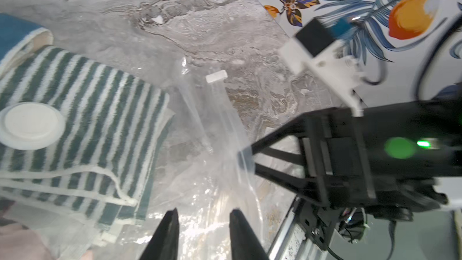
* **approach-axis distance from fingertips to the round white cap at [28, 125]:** 10 cm
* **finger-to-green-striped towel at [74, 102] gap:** 21 cm
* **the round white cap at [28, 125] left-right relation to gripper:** left
